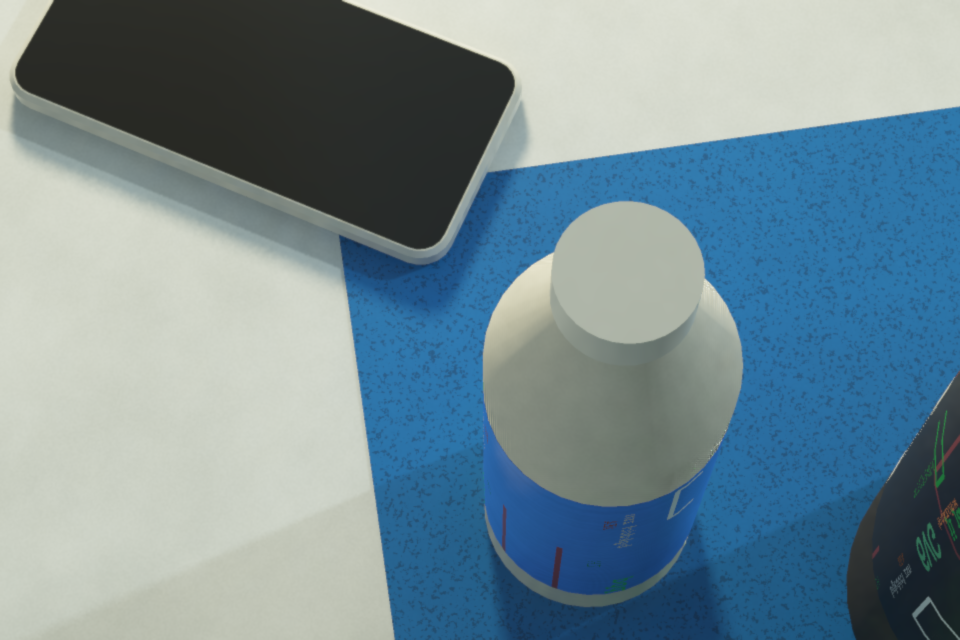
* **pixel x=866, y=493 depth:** 0.558 m
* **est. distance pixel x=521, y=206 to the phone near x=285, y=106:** 0.075 m
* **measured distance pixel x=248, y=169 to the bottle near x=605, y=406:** 0.200 m
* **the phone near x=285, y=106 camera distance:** 0.592 m
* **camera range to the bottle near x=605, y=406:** 0.418 m
